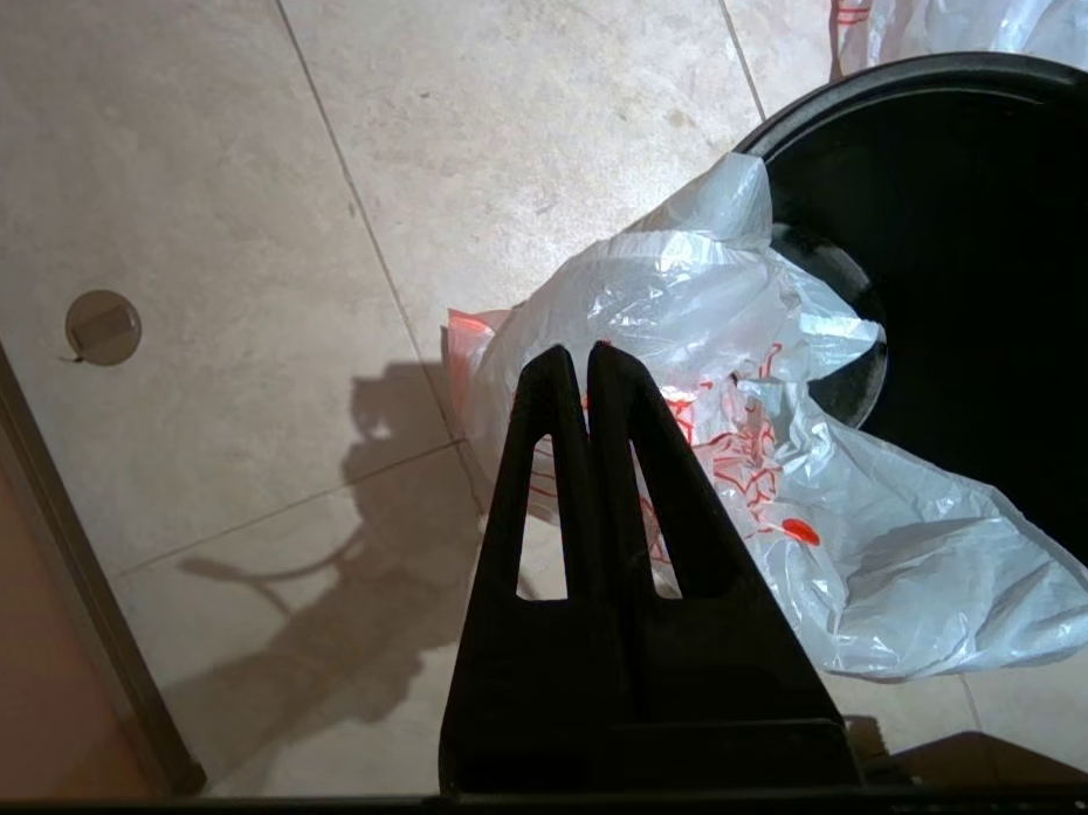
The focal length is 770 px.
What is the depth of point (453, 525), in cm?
60.4
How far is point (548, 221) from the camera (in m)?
0.574
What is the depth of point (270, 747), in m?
0.626
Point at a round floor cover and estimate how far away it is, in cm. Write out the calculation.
Location: (102, 326)
Edges: (64, 328), (142, 328)
Span in pixels = 142 − 64 = 78 px
True span ≈ 6.0 cm
Distance from the camera = focal length × true span ÷ span in pixels = 770 × 6.0 ÷ 78 = 59.2 cm
